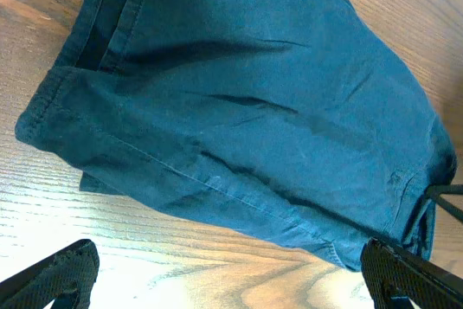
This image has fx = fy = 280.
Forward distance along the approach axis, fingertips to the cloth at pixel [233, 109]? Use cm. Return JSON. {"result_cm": 18.7}
